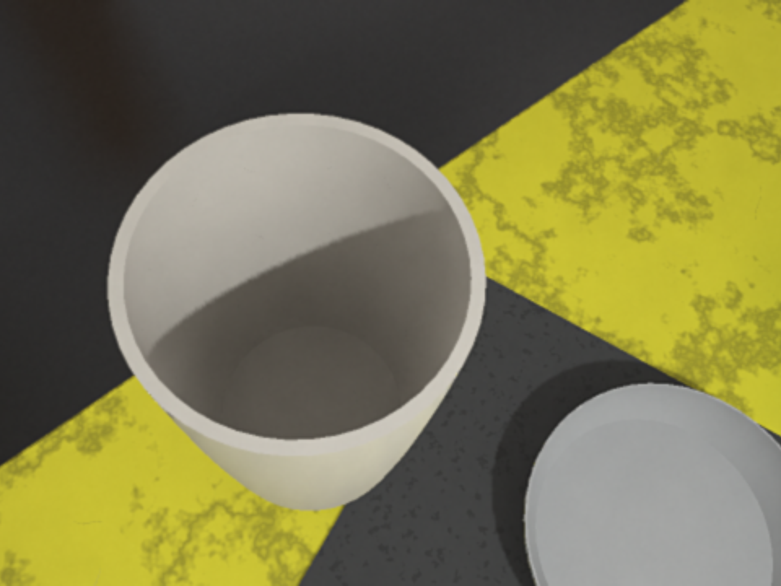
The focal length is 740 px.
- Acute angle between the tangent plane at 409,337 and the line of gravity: 3°
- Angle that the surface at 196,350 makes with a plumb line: 2°
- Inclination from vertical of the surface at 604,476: 90°
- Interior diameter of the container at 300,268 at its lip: 10.7 cm
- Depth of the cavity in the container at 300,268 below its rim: 17.7 cm
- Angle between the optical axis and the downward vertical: 23°
